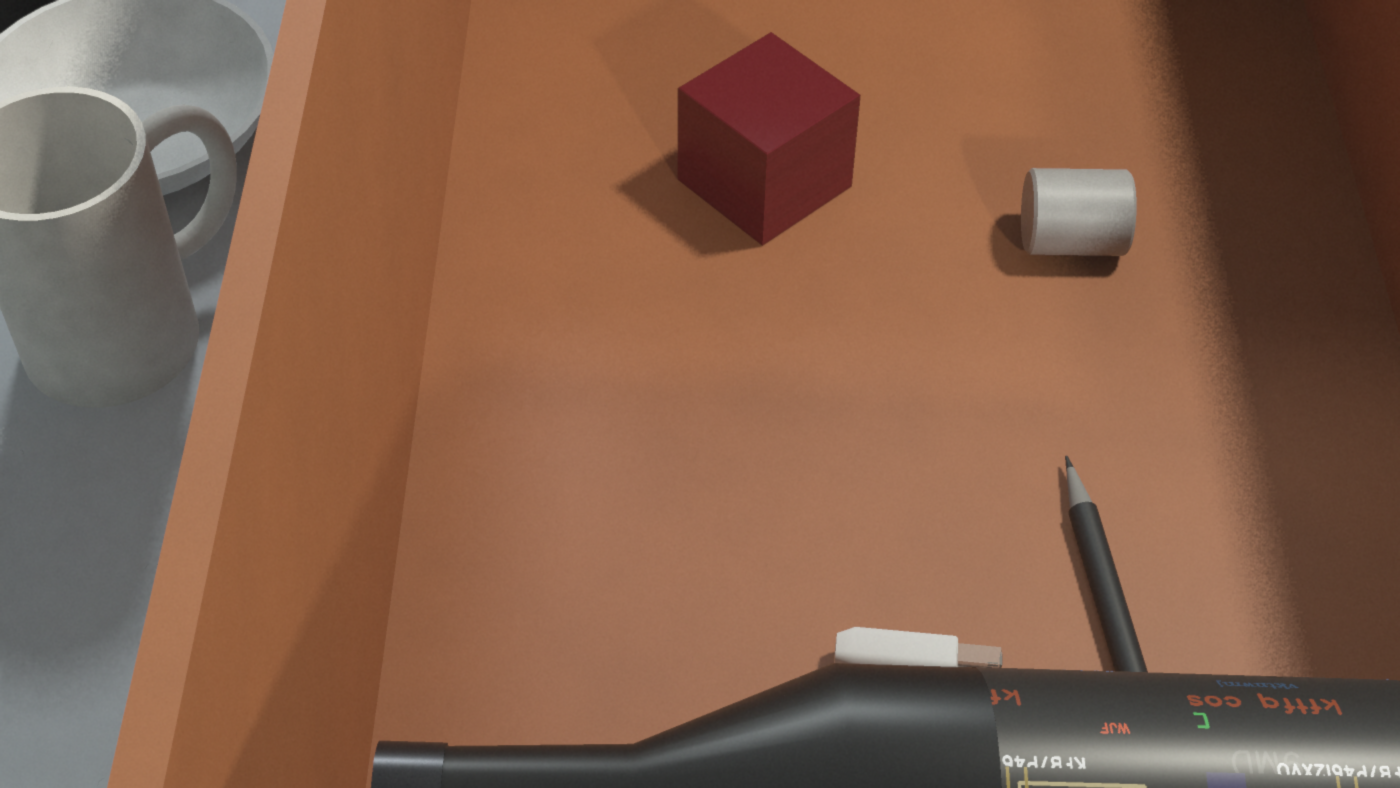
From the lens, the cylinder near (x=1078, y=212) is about 0.76 m away.
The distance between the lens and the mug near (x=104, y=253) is 0.68 m.
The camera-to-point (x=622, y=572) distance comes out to 0.69 m.
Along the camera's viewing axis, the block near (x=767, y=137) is 0.76 m out.
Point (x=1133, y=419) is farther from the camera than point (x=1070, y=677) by 0.24 m.
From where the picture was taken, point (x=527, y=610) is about 0.68 m away.
